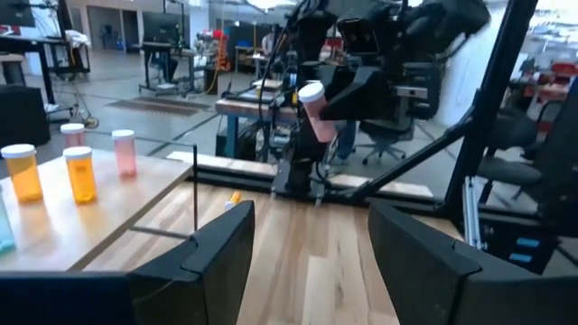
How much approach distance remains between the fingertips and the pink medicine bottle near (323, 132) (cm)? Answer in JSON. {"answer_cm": 23.5}
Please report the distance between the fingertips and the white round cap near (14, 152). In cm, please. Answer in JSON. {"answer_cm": 36.2}
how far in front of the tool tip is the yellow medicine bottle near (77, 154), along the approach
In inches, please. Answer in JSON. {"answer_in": 8.0}
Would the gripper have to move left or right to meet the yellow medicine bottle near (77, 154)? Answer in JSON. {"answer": "left"}
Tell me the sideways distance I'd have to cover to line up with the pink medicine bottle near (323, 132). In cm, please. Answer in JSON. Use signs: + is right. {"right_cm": 2.7}
